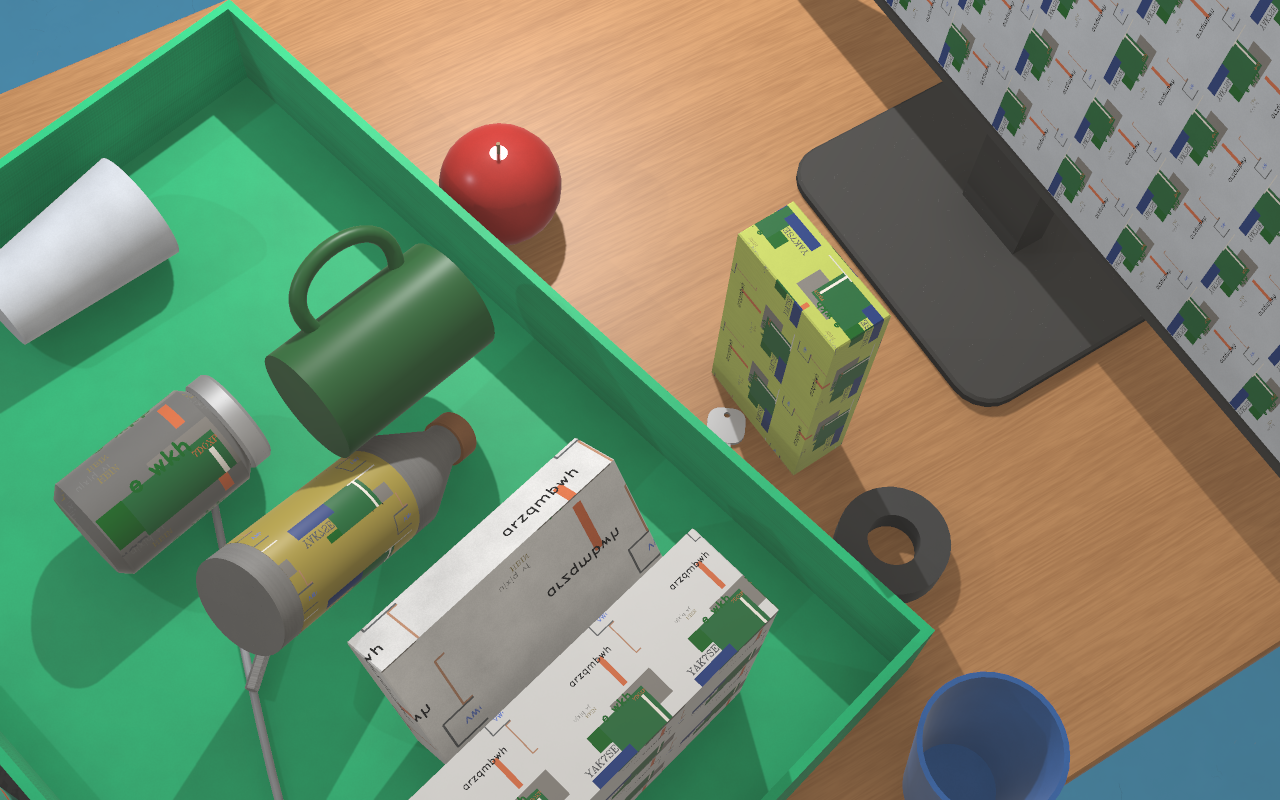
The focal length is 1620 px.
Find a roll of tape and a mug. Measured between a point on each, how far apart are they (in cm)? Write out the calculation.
Roll of tape: pixel (906, 519), depth ≈ 97.6 cm
Mug: pixel (376, 340), depth ≈ 89.3 cm
Difference across the image ≈ 32.4 cm
Depth difference = 97.6 − 89.3 = 8.3 cm
Distance = √(difference across the image² + depth difference²) = √(32.4² + 8.3²) = 33.4 cm
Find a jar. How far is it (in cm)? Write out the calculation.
Location: (162, 474)
Edge pixels: (85, 536), (242, 407)
Span in pixels = √((242 − 85)² + (536 − 407)²) = 203 px
Real span ≈ 11.1 cm
Distance from the camera = focal length × real span / span in pixels = 1620 × 11.1 / 203 = 88.6 cm
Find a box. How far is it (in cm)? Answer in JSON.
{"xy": [796, 337], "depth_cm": 88.7}
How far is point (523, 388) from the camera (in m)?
1.019
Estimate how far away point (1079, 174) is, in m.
0.941
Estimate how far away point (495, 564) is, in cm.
86.7
